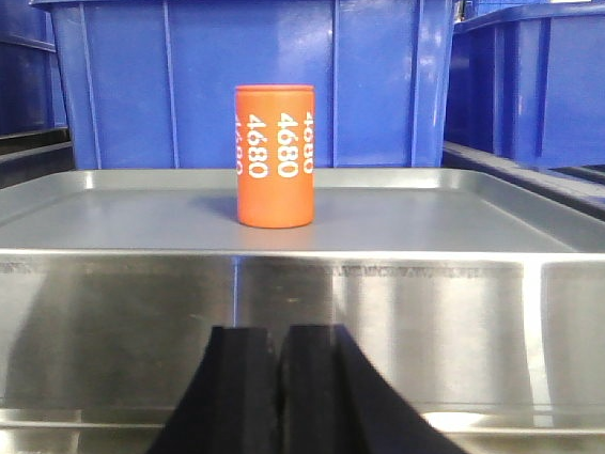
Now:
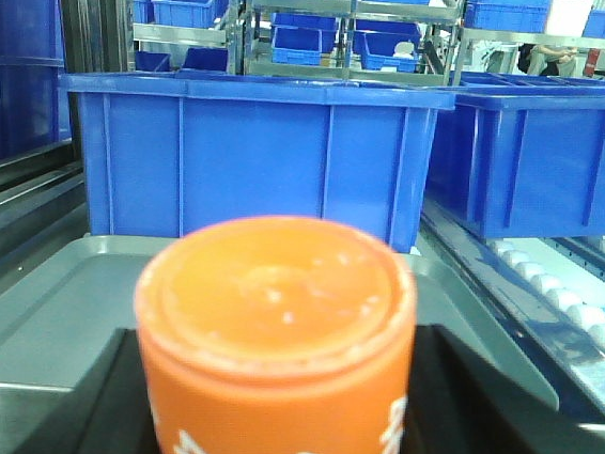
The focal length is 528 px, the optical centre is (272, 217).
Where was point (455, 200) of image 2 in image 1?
[479, 135]
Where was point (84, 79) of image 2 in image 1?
out of view
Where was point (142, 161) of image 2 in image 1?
[128, 81]
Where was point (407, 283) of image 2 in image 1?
moved
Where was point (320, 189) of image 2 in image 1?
[329, 101]
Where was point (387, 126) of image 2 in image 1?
[400, 19]
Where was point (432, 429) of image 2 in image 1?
on the gripper
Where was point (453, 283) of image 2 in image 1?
[490, 186]
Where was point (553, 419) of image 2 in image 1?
on the gripper
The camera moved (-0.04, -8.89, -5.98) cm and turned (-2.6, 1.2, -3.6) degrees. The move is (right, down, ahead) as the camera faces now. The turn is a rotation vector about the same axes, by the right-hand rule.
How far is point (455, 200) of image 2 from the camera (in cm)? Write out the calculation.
In image 1: (479, 135)
Lens distortion: small
Without the rotation = (479, 135) rotated by (2.6, -1.2, 3.6) degrees = (473, 124)
Parallax in y = 124 - 200 = -76 px
Pixels from centre = 124 - 217 = -93 px
Depth = (focal length * move down - pixels from centre * move ahead) / parallax = (528 * (-8.89) - (-93) * (-5.98)) / (-76) = (-4693.92 - 556.14) / (-76) = -5250.06 / (-76) = 69.1 cm
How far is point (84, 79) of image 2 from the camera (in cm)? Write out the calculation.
In image 1: out of view, so can't triangulate
Depth ~ 46.3 cm
